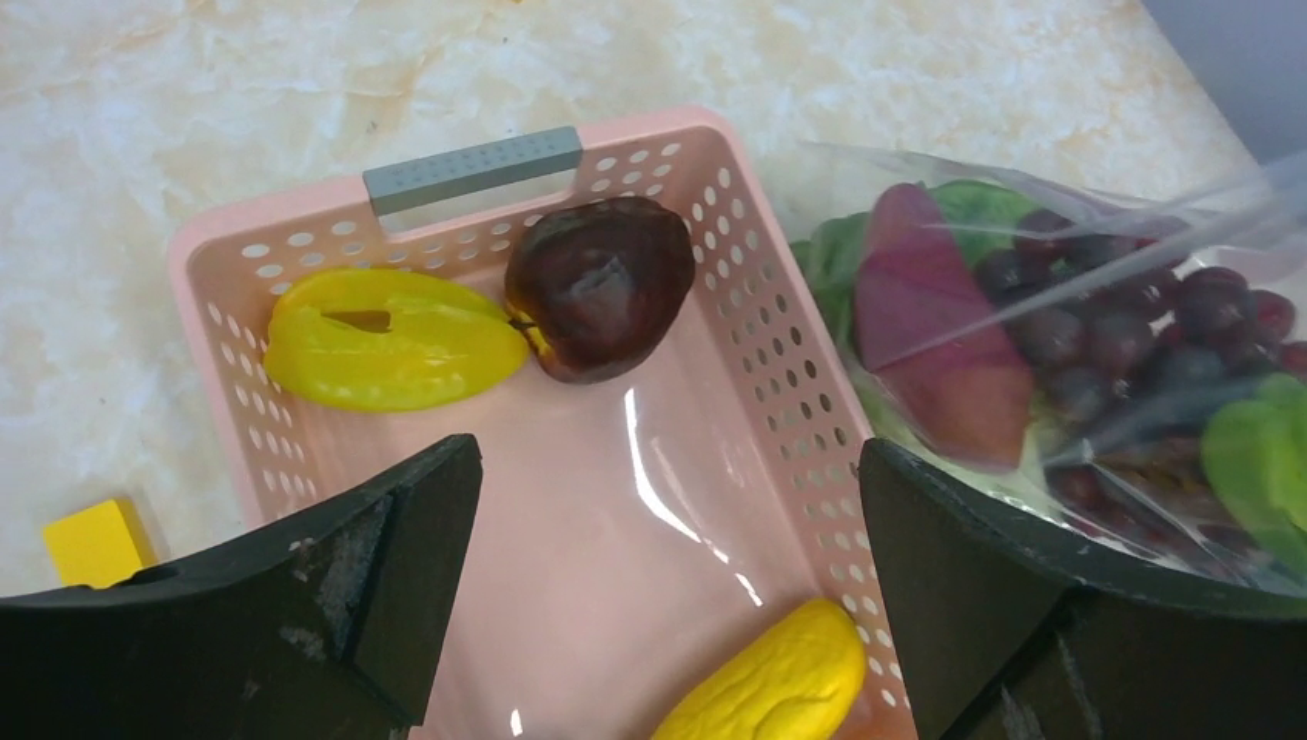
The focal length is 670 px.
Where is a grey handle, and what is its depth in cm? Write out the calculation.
Pixel: (433, 178)
Edges: (370, 194), (580, 142)
Apparent span = √((580 - 370)² + (194 - 142)²) = 216 px
True span ≈ 7.8 cm
Distance = focal length · true span / apparent span = 670 · 7.8 / 216 = 24.2 cm
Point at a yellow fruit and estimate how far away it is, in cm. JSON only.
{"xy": [777, 694], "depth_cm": 26.4}
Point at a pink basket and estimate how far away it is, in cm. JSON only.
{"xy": [669, 517], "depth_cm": 31.1}
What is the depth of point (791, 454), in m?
0.31
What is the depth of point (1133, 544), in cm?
23.1
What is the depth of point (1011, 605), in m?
0.08
